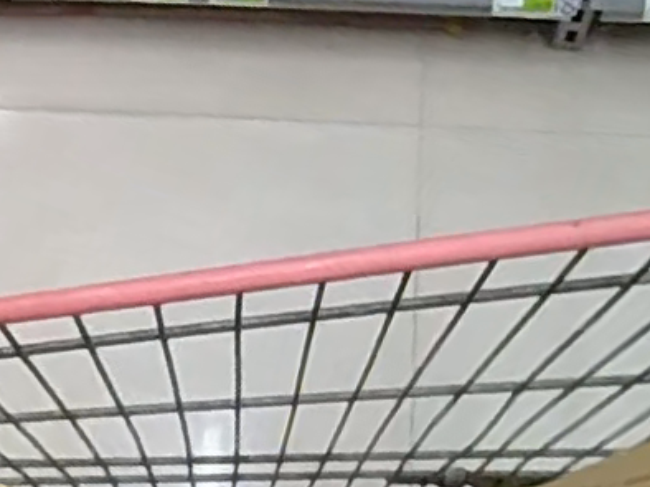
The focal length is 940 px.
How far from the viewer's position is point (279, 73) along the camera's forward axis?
52.84 inches

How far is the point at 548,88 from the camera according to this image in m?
1.287

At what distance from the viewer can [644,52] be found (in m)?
1.311

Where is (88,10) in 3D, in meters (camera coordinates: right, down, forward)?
(-0.362, -0.356, 1.409)

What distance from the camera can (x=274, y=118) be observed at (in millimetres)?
1315

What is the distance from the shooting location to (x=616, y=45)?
1.318m

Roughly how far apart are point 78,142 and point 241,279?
106.2 cm

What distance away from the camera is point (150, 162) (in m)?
1.346

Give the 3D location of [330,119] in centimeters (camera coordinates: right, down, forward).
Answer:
(0.8, -17.3, 130.1)

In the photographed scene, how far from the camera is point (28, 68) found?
1379 millimetres

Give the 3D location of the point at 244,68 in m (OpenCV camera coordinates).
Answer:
(-0.117, -0.255, 1.353)

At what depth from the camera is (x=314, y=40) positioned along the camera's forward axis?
4.436ft

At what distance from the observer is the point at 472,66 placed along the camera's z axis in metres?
1.303
